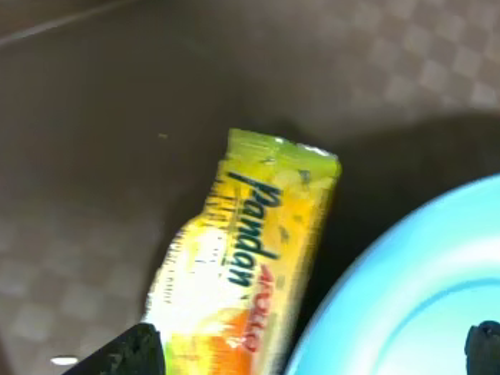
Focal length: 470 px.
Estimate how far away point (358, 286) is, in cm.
16.3
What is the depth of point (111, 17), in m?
0.187
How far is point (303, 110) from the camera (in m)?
0.196
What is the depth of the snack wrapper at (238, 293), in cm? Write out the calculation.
True span ≈ 5.2 cm
Edges: (160, 270), (297, 311)
Span in the image = √((297 − 160)² + (311 − 270)²) = 143 px
Distance from the camera = focal length × true span ÷ span in the image = 470 × 5.2 ÷ 143 = 17.1 cm
